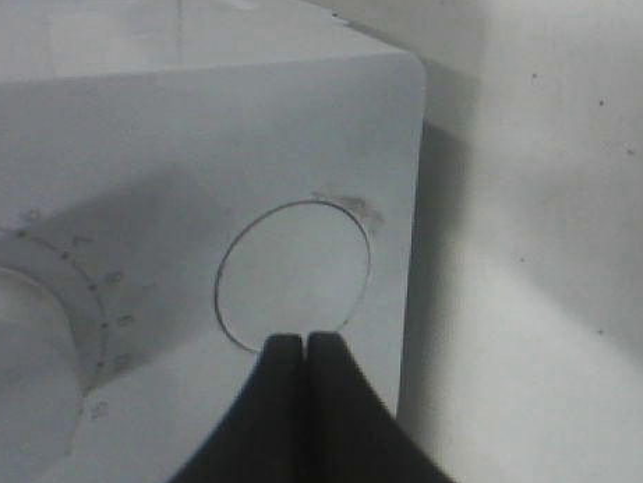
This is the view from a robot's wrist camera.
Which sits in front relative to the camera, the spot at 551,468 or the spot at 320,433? The spot at 320,433
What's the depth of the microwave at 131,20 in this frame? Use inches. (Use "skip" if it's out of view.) Around 6.1 inches
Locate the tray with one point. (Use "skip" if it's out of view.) skip
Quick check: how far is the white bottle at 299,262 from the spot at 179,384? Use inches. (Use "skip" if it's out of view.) skip
